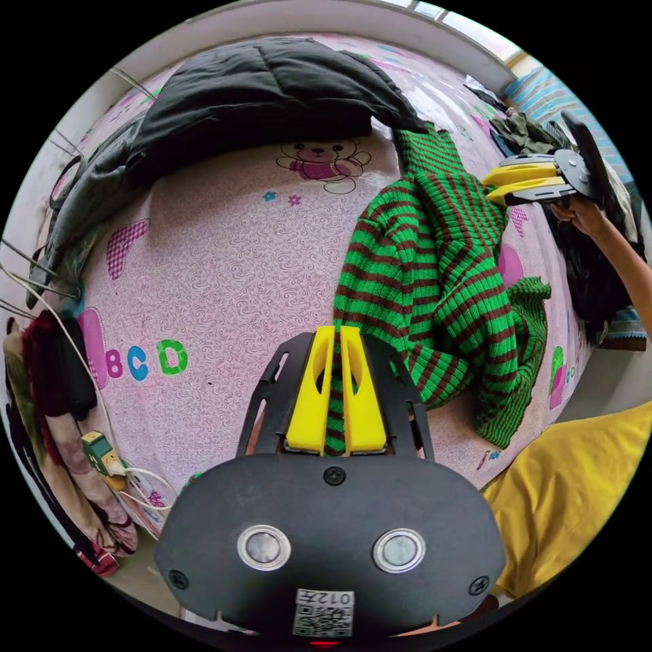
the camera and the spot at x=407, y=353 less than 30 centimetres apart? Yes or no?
Yes
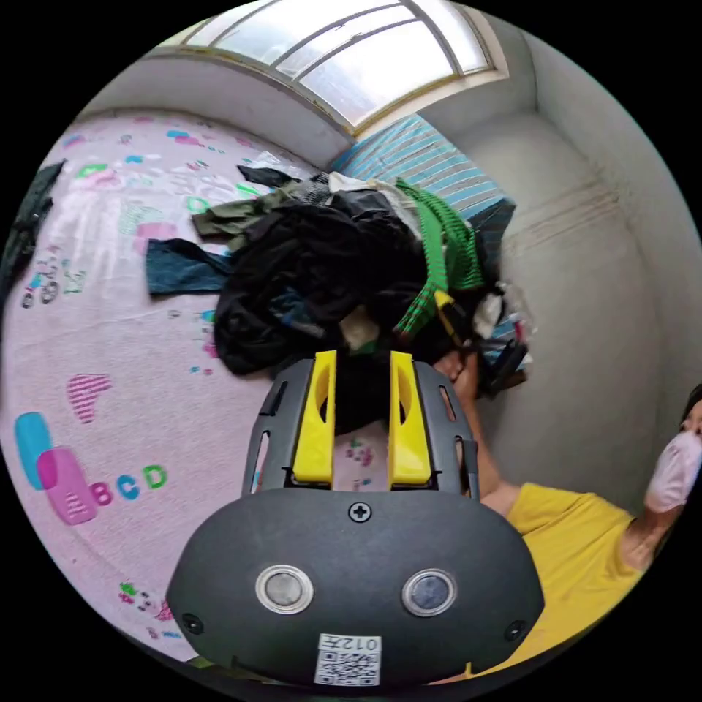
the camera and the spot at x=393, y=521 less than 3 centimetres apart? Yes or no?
No
